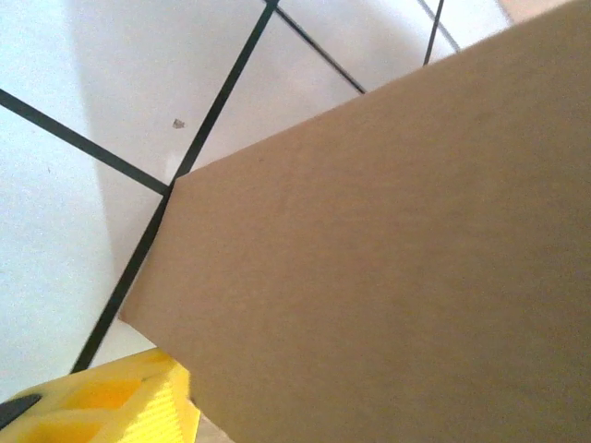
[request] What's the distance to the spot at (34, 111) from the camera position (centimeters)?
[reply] about 10.2 cm
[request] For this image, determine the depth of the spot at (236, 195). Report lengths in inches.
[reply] about 3.4 in
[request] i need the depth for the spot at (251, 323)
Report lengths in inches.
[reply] about 2.6 in
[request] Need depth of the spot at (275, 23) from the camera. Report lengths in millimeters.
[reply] about 160 mm
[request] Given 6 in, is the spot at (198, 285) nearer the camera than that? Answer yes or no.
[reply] yes
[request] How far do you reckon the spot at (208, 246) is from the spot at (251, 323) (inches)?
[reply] about 1.1 in
